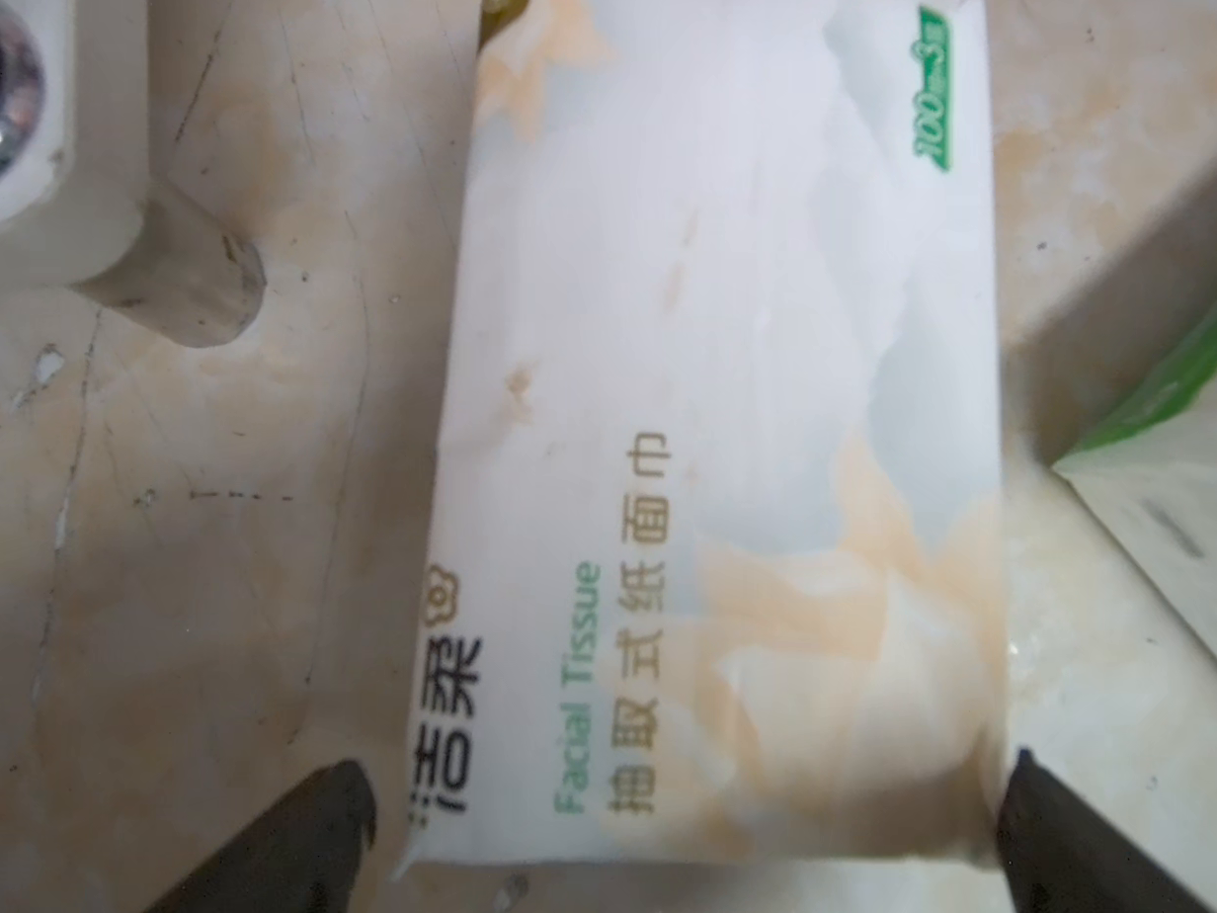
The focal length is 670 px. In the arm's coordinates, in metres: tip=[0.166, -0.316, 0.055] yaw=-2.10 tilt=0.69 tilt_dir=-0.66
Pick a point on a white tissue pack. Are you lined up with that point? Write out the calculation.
White tissue pack: at (710, 673)
Spot straight below the gripper: (672, 802)
Error right in the image ≈ 0.003 m
Error up in the image ≈ 0.018 m
Image right, in the arm's axes = (cos(yaw), sin(yaw)) = (cos(-2.10), sin(-2.10)) = (-0.505, -0.863)
Image up, in the arm's axes = (-sin(yaw), cos(yaw)) = (0.863, -0.505)
Move = error right · image right + error up · image up = 0.003 · (-0.505, -0.863) + 0.018 · (0.863, -0.505) = (0.014, -0.012) m
Target = tip + move = (0.166, -0.316) + (0.014, -0.012) = (0.180, -0.328) m
Distance to move = √(0.014² + (-0.012)²) = 0.018 m
Lined up (within 0.02 m)? 0.018 < 0.02, so yes
